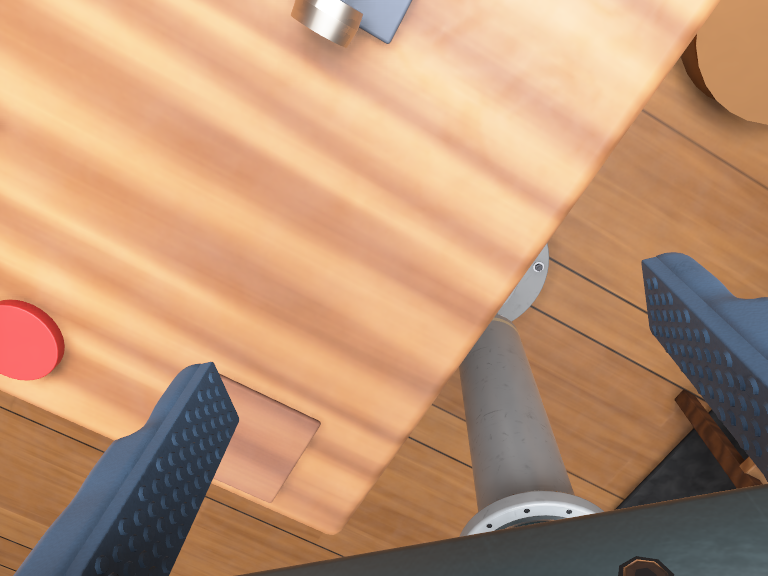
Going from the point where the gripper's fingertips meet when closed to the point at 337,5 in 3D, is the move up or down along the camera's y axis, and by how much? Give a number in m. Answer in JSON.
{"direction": "up", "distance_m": 0.150}

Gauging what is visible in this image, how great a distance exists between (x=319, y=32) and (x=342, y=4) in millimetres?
17

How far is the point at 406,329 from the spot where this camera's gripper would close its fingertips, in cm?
24.5

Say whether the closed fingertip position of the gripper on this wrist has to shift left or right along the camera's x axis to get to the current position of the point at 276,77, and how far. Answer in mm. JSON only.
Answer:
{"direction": "left", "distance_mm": 72}

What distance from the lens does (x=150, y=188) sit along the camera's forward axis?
0.364 metres

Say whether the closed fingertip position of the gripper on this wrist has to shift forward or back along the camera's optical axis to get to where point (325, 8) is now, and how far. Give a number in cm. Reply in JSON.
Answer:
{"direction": "forward", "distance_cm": 12.8}

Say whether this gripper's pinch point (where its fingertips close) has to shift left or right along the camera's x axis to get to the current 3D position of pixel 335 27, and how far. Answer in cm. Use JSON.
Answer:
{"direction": "left", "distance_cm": 3.4}

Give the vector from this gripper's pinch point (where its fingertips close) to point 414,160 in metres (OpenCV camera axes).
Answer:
(0.008, -0.091, 0.198)

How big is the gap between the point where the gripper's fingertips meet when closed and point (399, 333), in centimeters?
24.6

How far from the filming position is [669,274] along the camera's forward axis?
0.421 feet

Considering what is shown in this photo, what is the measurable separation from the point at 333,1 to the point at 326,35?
15mm

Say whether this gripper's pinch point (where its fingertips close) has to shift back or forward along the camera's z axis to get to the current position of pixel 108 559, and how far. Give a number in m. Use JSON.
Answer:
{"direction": "back", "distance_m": 0.051}

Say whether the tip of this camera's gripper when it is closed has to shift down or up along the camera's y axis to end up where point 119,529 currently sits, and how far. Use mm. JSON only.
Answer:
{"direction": "down", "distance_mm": 29}

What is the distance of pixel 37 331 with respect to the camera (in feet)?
1.311

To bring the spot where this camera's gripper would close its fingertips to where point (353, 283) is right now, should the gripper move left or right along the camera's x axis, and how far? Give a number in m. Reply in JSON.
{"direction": "left", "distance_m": 0.030}

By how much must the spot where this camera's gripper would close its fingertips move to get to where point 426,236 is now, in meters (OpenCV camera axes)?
(0.016, -0.047, 0.217)

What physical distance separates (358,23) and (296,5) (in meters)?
0.031

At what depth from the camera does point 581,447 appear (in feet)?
5.485

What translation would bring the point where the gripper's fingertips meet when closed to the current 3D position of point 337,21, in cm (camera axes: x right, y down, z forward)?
(-3.3, -14.4, 13.2)

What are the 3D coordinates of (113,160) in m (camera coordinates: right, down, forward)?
(-0.166, -0.078, 0.358)
